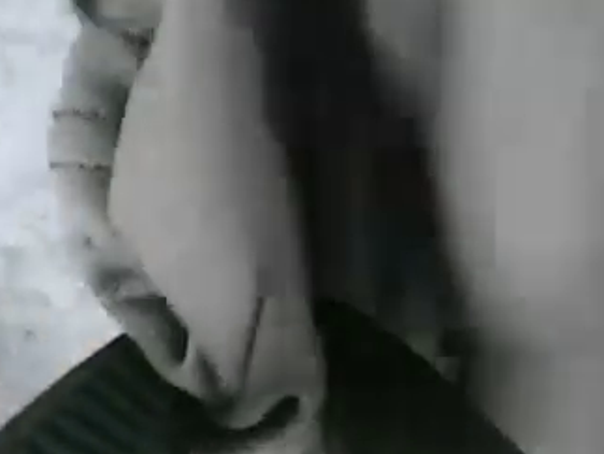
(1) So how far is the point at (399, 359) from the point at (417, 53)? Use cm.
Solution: 4.3
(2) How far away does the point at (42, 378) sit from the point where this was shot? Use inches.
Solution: 8.7
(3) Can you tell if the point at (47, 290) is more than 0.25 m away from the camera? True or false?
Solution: false
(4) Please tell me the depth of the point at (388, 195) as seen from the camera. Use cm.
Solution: 13.3
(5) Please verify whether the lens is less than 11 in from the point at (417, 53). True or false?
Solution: true
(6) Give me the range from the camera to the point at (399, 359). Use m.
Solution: 0.118
